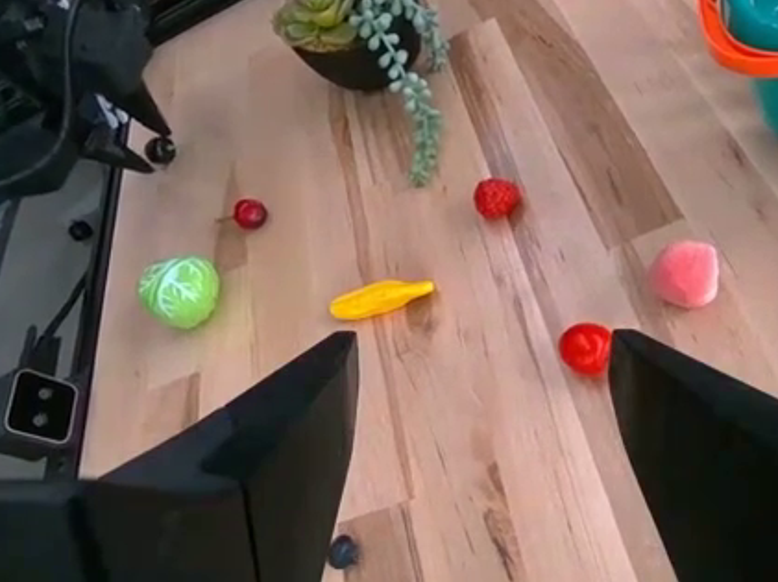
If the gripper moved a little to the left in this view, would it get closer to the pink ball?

No

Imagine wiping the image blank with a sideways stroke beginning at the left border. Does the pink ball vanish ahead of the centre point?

No

